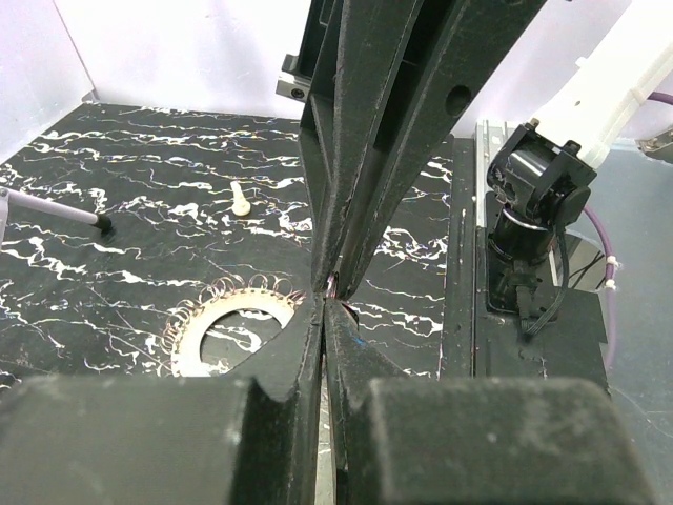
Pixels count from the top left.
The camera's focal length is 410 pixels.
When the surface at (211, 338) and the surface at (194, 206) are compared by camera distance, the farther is the surface at (194, 206).
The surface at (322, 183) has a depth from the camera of 16.8 cm.
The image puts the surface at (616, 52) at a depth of 34.1 cm.
